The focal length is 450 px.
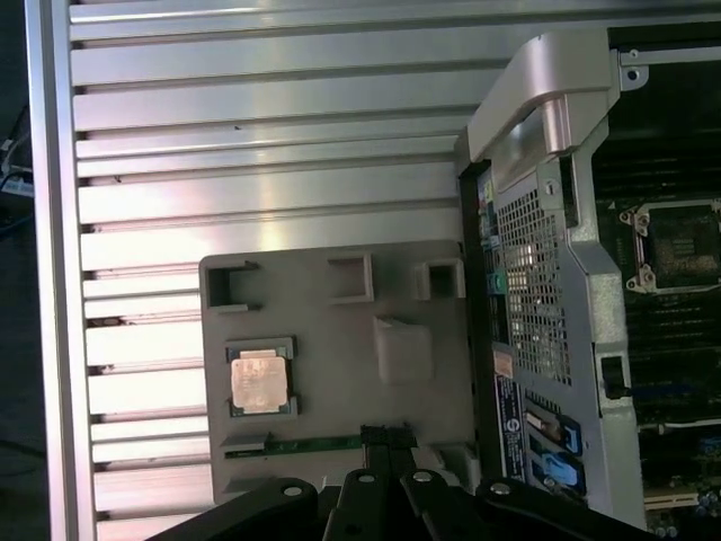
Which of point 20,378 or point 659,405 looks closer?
point 659,405

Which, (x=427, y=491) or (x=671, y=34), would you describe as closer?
(x=427, y=491)

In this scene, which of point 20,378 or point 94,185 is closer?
point 94,185

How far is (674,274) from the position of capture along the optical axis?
0.361 meters

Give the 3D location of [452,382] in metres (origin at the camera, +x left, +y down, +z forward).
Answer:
(-0.076, 0.088, 0.369)

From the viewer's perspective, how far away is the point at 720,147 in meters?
0.366

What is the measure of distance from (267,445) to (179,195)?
21.8 centimetres

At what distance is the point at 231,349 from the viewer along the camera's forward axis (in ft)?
1.158

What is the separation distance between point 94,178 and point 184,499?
0.281 metres

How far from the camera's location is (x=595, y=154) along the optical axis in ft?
1.192

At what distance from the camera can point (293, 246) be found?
0.375 meters

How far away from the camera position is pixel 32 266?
1.174m

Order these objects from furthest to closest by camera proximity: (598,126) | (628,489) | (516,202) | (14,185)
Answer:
(14,185), (516,202), (598,126), (628,489)

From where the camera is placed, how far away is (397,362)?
229mm

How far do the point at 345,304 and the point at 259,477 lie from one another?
0.511 ft

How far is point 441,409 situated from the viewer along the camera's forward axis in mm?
367

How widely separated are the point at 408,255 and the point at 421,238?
20mm

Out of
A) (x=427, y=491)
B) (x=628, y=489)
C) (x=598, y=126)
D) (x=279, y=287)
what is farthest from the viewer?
(x=279, y=287)

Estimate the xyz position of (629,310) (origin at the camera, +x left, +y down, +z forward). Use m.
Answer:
(-0.220, 0.028, 0.361)

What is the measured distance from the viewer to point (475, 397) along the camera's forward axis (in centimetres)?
36.3

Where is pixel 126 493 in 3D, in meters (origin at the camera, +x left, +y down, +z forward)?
(0.194, 0.180, 0.365)

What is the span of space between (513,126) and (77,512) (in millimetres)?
441

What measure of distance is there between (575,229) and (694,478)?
277 mm
